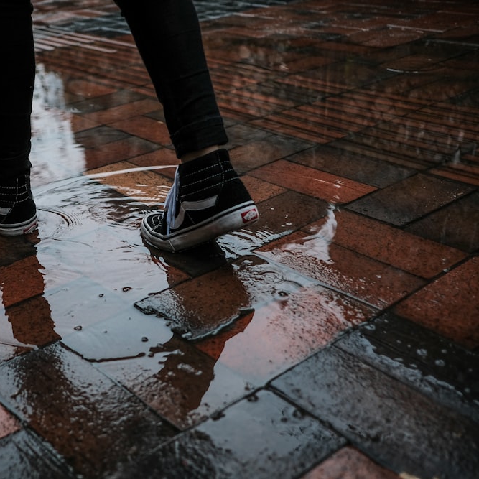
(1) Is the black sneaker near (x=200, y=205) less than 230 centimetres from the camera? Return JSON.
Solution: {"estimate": true}
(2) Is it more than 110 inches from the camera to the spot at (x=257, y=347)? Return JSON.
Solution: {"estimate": false}
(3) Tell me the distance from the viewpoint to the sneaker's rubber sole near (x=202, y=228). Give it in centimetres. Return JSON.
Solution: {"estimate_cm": 173.7}
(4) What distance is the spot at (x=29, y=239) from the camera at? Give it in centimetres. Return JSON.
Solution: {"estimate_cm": 188.2}
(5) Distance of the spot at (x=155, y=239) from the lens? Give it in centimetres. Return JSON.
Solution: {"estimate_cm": 180.0}
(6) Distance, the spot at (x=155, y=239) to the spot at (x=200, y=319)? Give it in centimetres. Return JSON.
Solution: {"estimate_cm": 24.3}
